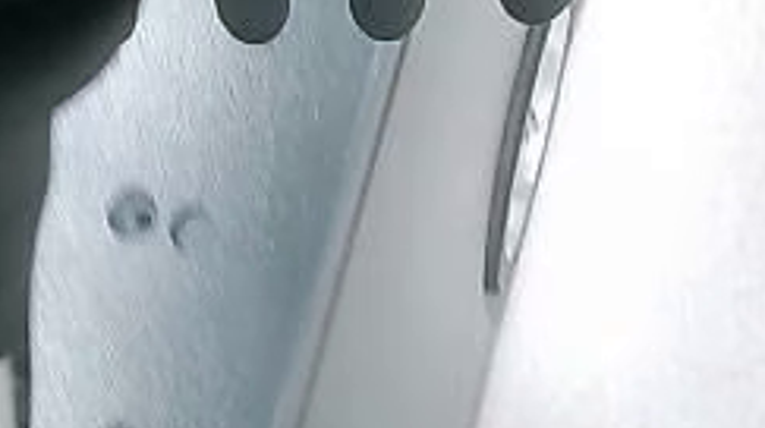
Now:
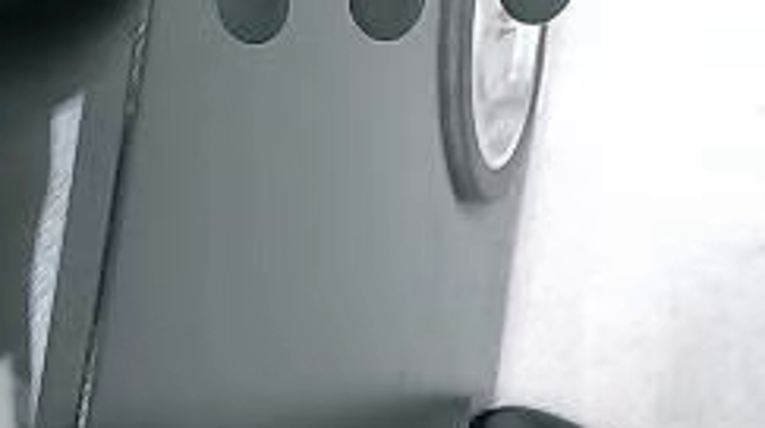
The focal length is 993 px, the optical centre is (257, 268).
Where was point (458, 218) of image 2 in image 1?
[482, 308]
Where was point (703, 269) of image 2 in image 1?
[673, 389]
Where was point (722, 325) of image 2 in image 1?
out of view
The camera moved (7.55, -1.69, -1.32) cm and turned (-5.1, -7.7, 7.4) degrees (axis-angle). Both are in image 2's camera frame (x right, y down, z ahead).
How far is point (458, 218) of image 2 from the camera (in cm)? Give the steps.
Same point in image 1: (482, 308)
Lens distortion: small
Without the rotation = (482, 308) rotated by (5.1, 7.7, -7.4) degrees = (625, 180)
Shift in x = 625 - 458 = 167 px
Pixels from centre = 625 - 257 = 368 px
Depth = (focal length * move right - pixels from centre * move ahead) / shift = (993 * 7.55 - 368 * (-1.32)) / 167 = (7497.15 - (-485.76)) / 167 = 7982.91 / 167 = 47.8 cm
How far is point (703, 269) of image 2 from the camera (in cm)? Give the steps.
Same point in image 1: (673, 389)
Lens distortion: small
Without the rotation = (673, 389) rotated by (5.1, 7.7, -7.4) degrees = (845, 238)
Shift in x = 845 - 703 = 142 px
Pixels from centre = 845 - 257 = 588 px
Depth = (focal length * move right - pixels from centre * move ahead) / shift = (993 * 7.55 - 588 * (-1.32)) / 142 = (7497.15 - (-776.16)) / 142 = 8273.31 / 142 = 58.3 cm
